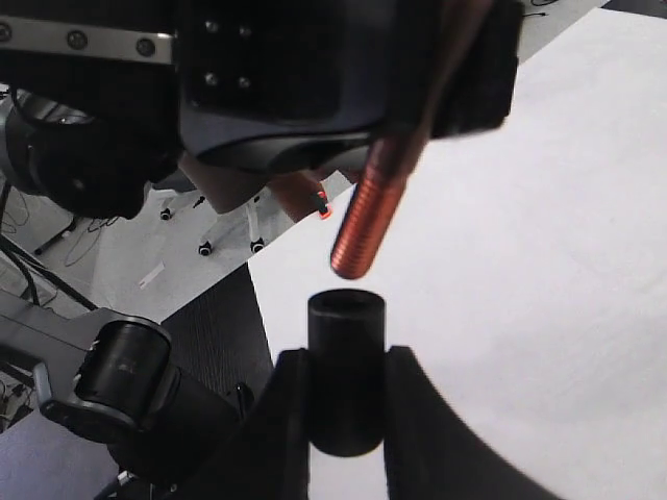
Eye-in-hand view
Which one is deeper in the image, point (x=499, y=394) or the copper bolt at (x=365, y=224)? Point (x=499, y=394)
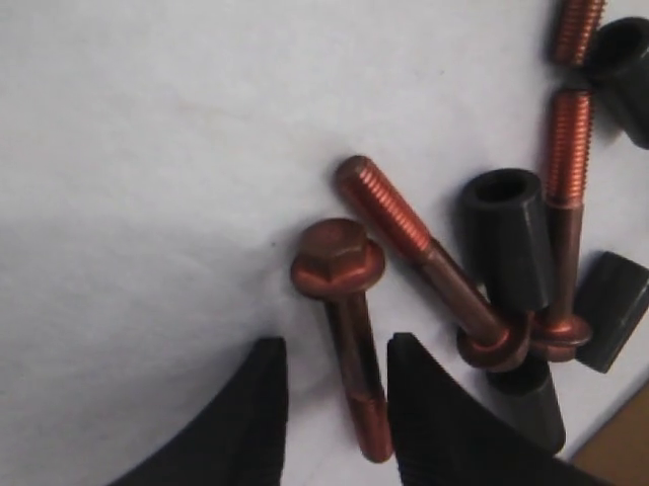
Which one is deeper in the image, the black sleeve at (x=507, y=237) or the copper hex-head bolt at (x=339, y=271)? The black sleeve
